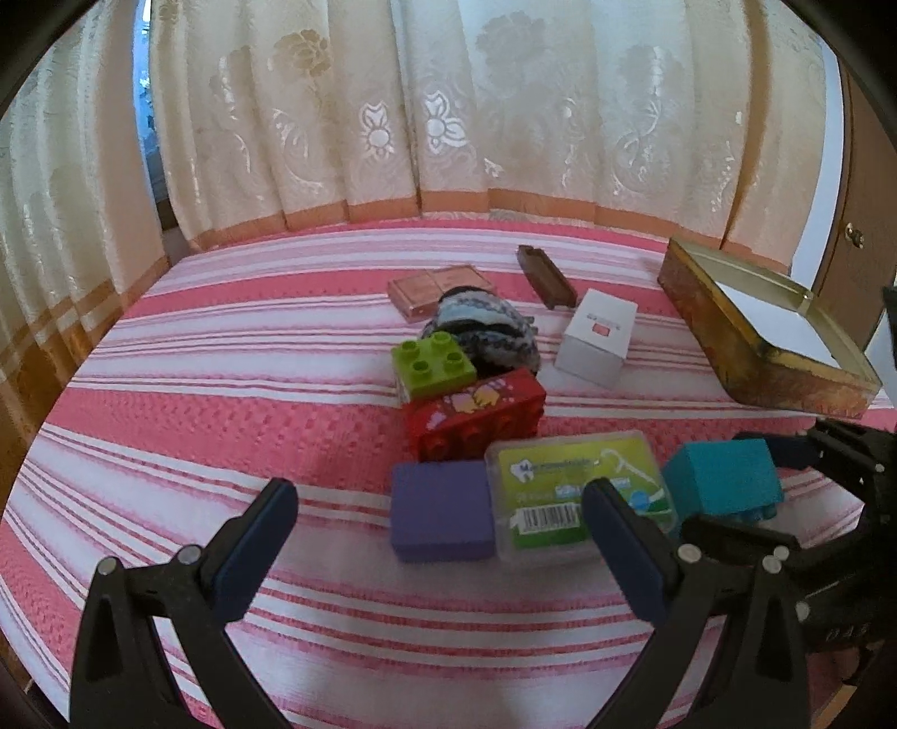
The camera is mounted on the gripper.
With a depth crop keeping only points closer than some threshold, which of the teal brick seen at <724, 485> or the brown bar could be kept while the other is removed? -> the teal brick
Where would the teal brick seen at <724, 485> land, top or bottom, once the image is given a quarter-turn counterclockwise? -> top
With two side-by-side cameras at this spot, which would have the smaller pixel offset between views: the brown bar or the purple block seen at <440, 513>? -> the brown bar
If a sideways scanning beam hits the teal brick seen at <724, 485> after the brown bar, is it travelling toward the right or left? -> right
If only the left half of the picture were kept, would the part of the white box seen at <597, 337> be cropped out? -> yes
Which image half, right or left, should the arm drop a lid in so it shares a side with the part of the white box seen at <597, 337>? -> right
